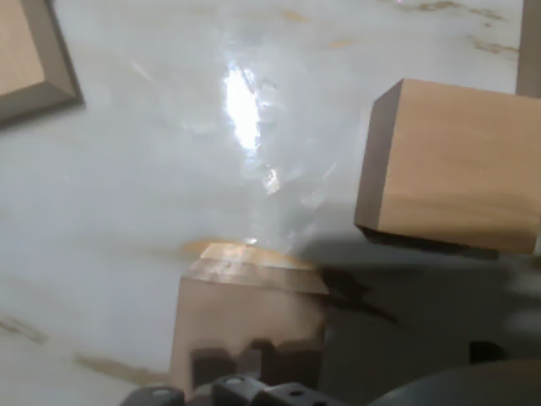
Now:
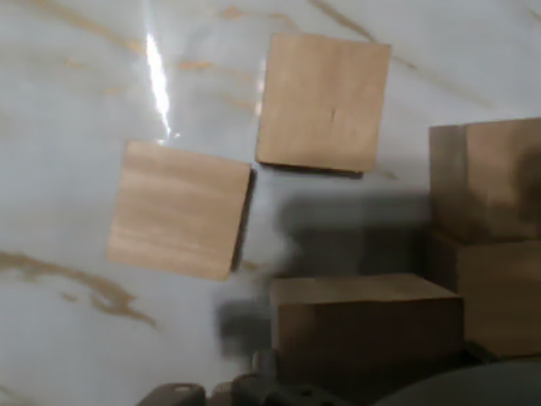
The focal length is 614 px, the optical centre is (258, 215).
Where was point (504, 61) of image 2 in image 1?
out of view
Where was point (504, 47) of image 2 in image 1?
out of view
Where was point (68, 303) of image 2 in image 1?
hidden
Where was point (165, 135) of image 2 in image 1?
hidden
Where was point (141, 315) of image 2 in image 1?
[378, 310]
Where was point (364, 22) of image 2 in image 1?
out of view
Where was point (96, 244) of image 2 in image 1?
[323, 226]
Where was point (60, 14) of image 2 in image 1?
out of view
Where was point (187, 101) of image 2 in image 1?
[428, 50]
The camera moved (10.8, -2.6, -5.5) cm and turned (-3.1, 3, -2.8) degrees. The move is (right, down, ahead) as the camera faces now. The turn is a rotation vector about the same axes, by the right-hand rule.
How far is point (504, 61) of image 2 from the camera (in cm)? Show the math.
In image 1: out of view, so can't triangulate
Estimated depth: about 35.1 cm
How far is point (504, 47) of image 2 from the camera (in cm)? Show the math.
In image 1: out of view, so can't triangulate
Estimated depth: about 35.0 cm
